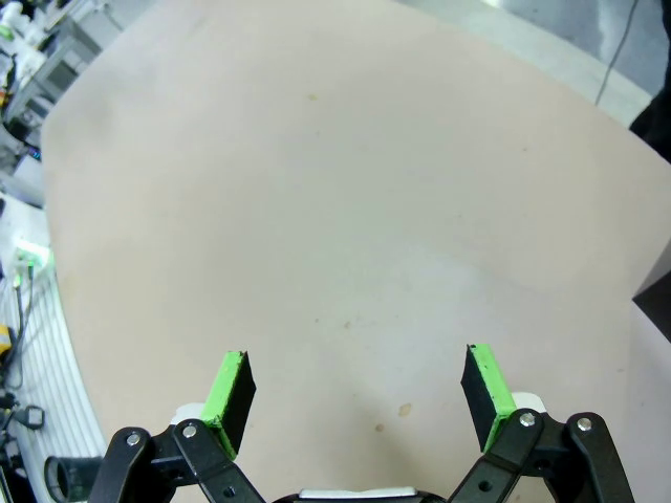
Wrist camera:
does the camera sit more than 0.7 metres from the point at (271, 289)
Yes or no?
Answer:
no
